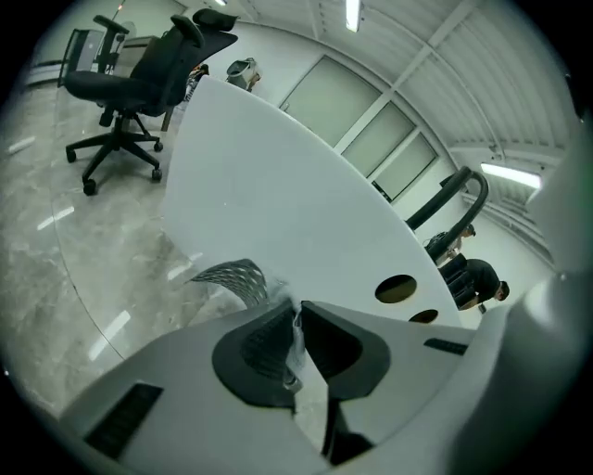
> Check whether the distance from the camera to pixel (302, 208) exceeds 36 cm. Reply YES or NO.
NO
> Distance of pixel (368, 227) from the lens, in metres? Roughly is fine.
0.24 m from the camera.
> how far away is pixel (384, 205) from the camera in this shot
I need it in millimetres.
It's 220 mm away.
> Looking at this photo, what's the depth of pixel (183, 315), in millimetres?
I'd say 335 mm.
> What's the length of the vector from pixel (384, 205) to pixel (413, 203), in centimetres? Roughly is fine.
They're about 371 cm apart.
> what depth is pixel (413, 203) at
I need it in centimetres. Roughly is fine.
Close to 271 cm.
